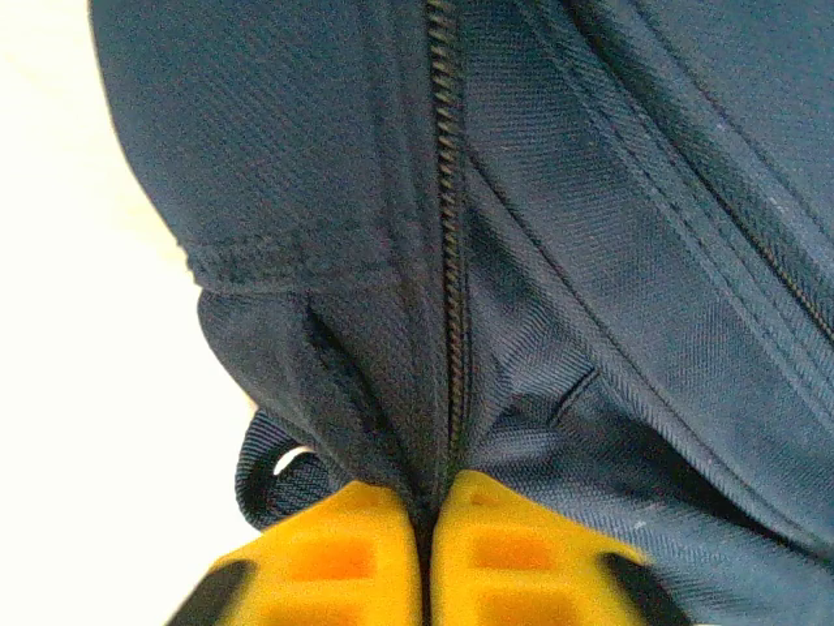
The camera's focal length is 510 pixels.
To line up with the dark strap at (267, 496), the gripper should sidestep left.
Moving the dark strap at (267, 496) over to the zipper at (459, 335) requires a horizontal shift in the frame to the right.
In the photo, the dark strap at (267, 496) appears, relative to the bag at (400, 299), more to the left.
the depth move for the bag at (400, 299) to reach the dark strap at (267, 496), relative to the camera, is farther
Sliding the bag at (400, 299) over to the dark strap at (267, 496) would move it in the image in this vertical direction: down.
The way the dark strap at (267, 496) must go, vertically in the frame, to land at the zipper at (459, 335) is up.
